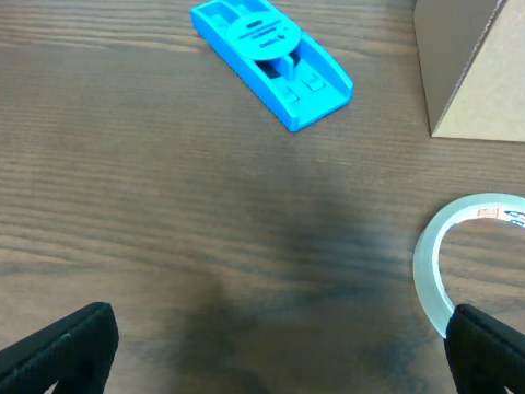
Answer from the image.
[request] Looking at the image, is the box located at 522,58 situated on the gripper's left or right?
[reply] Right
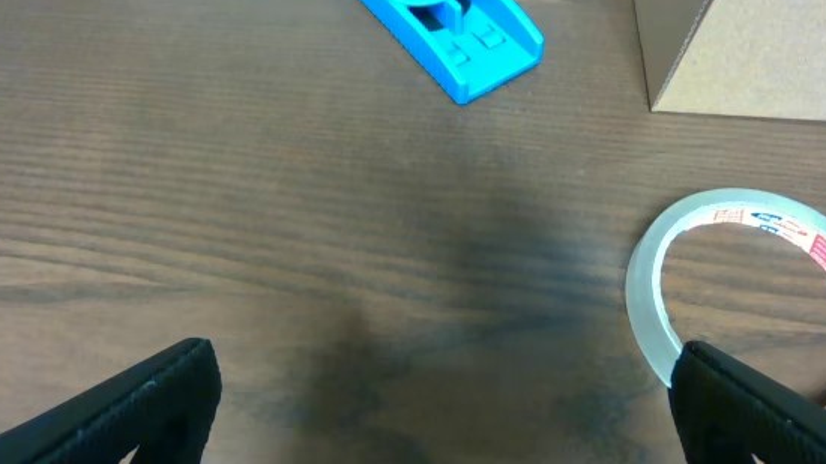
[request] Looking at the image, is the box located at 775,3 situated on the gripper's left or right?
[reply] Right
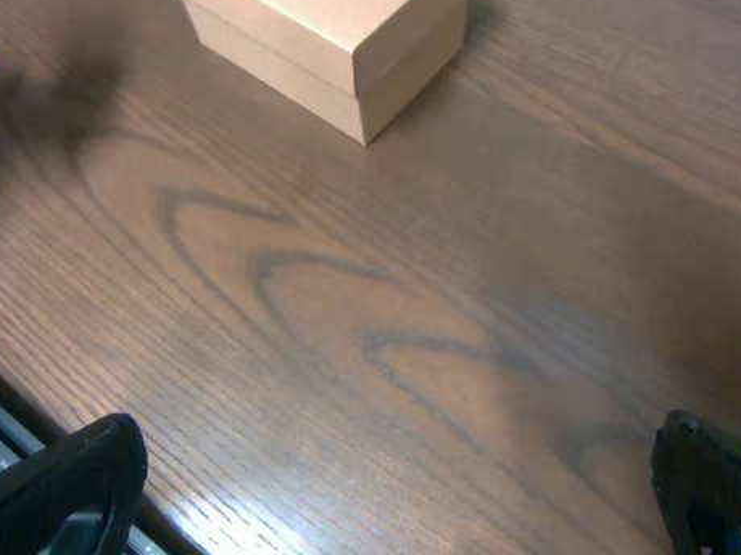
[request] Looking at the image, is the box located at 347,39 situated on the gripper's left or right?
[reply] Left
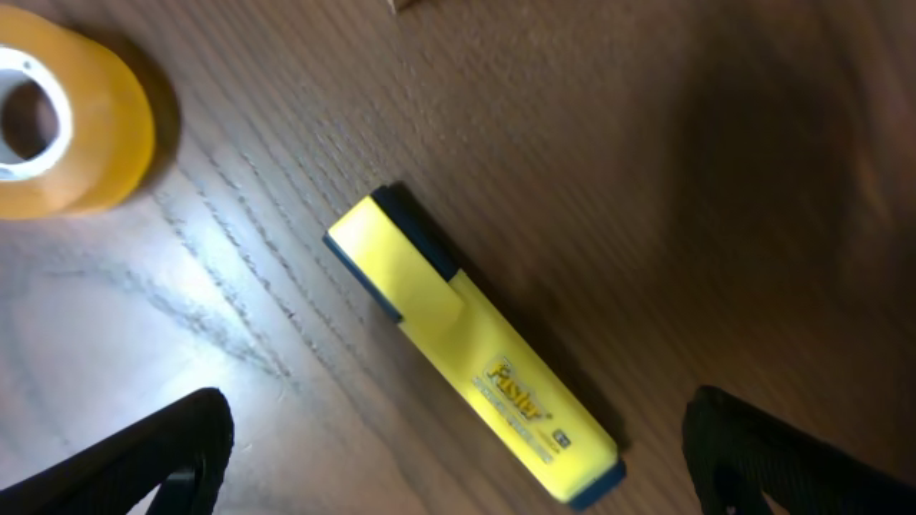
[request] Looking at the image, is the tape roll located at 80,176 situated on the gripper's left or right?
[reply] Left
